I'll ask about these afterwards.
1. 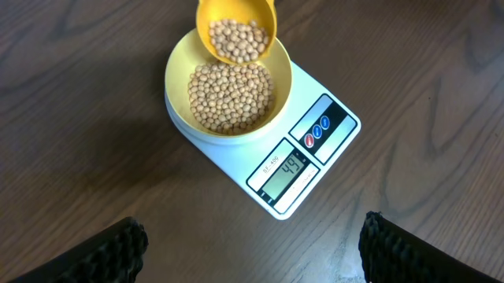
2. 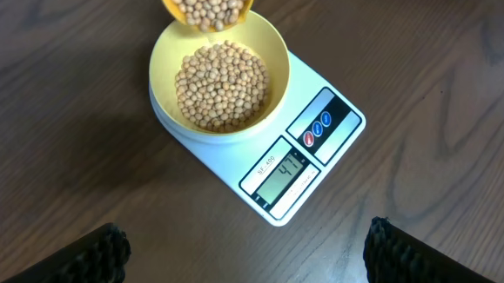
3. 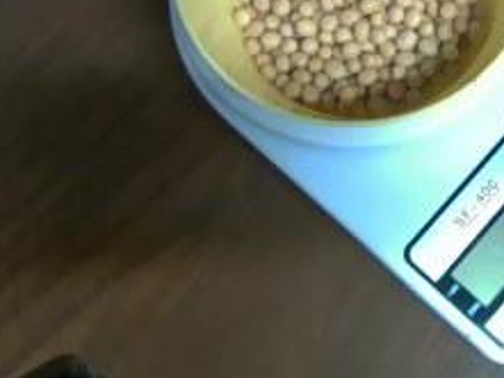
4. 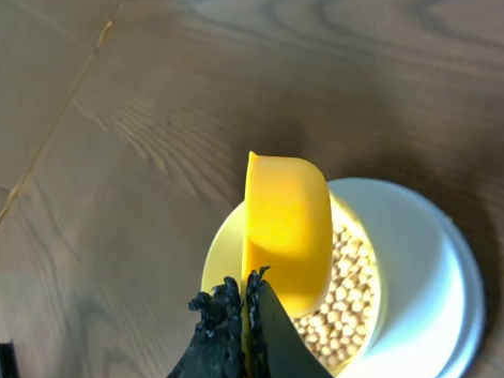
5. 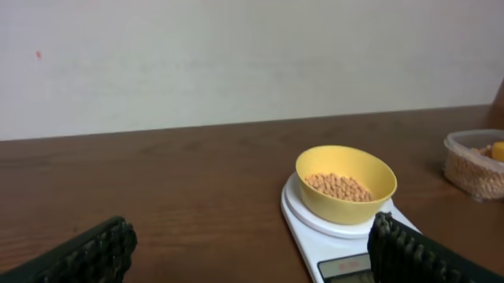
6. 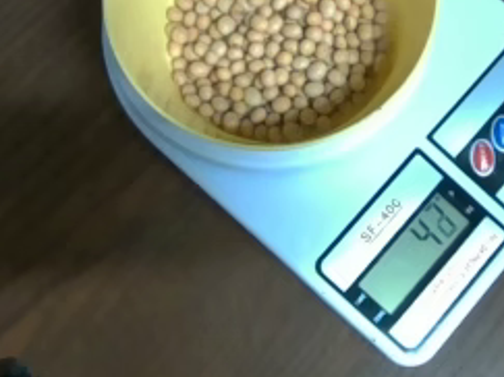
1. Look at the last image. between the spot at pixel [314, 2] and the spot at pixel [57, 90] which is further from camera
the spot at pixel [57, 90]
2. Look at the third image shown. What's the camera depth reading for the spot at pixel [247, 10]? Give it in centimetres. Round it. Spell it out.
twenty-seven centimetres
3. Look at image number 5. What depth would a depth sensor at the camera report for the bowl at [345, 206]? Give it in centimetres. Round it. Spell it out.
twenty-seven centimetres
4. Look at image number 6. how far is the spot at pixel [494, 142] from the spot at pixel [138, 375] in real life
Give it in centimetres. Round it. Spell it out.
eighteen centimetres
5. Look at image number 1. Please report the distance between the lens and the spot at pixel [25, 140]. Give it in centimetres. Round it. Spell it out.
thirty centimetres
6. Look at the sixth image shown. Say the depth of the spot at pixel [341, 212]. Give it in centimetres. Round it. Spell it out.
twenty-eight centimetres
